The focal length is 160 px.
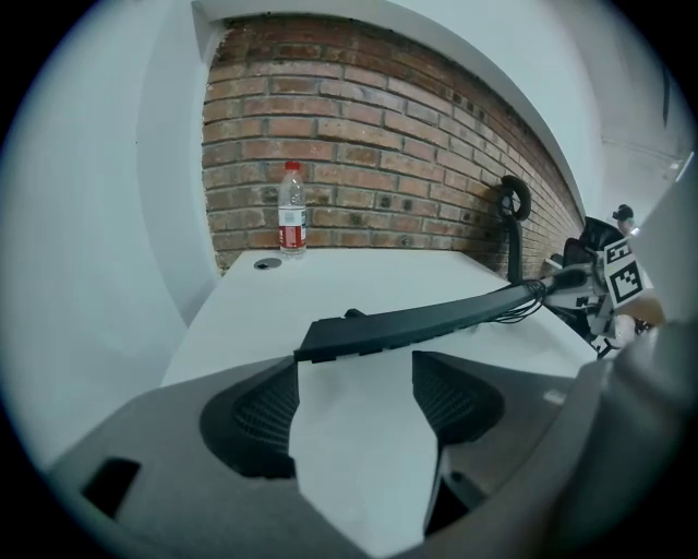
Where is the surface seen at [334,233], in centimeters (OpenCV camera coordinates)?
(-5.6, -13.3, 46.8)

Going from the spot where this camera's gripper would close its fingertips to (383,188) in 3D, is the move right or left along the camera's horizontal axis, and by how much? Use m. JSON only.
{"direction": "right", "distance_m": 0.078}

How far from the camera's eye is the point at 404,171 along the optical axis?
42.5 centimetres

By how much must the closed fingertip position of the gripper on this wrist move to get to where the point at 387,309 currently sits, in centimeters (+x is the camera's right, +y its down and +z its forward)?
(4.9, -0.2, 15.8)

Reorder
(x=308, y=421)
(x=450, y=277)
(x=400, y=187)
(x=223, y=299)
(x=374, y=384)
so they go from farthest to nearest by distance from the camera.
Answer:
(x=400, y=187)
(x=450, y=277)
(x=223, y=299)
(x=374, y=384)
(x=308, y=421)

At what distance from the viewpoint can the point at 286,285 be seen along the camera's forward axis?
300 millimetres

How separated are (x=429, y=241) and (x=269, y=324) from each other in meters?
0.570

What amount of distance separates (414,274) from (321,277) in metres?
0.226

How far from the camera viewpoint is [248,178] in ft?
1.098

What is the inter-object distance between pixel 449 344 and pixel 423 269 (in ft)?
0.849

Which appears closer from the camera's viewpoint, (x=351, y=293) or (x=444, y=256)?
(x=351, y=293)

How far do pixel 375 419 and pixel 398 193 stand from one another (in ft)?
1.710

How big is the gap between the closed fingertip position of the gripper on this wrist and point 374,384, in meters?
0.077

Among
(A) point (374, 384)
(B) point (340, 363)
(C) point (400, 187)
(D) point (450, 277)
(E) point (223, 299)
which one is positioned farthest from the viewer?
(C) point (400, 187)

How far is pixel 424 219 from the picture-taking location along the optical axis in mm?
520

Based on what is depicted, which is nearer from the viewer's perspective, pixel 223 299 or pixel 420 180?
pixel 223 299

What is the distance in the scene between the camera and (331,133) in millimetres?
333

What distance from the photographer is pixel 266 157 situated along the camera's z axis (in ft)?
1.062

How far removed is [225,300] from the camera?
0.240 meters

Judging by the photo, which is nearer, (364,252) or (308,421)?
(308,421)

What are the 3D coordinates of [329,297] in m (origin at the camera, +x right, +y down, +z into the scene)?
(-0.041, 0.033, 0.283)

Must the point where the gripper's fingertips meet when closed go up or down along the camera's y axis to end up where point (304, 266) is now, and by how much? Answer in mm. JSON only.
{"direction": "up", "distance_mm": 80}

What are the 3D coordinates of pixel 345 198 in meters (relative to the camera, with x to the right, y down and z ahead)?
(-0.023, -0.221, 0.427)

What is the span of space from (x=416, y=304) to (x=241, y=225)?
470 millimetres

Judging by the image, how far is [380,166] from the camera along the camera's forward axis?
40.3 cm

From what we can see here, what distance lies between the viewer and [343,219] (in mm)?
456

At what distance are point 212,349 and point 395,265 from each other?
411 mm
